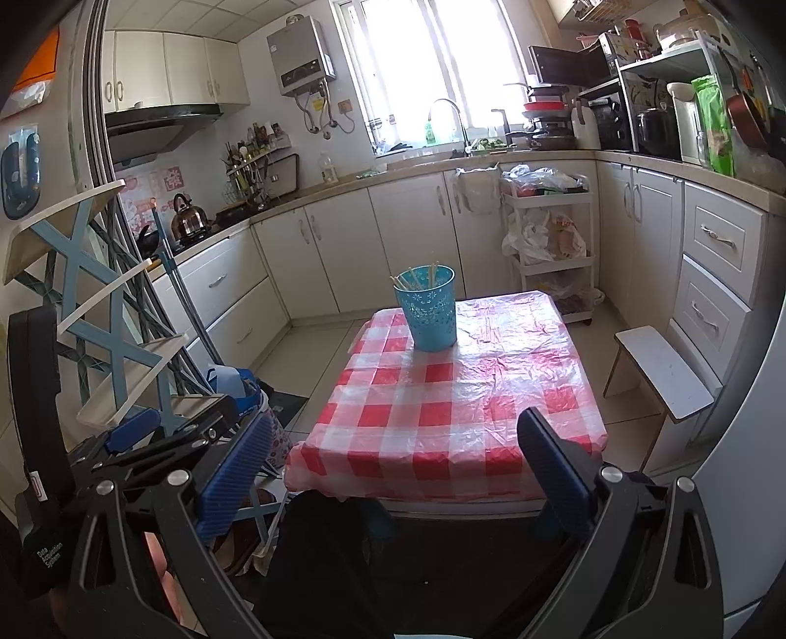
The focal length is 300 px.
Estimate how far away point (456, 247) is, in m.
1.44
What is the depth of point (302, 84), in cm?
136.7
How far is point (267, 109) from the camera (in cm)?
160.5
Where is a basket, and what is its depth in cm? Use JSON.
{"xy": [430, 311], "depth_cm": 61.0}
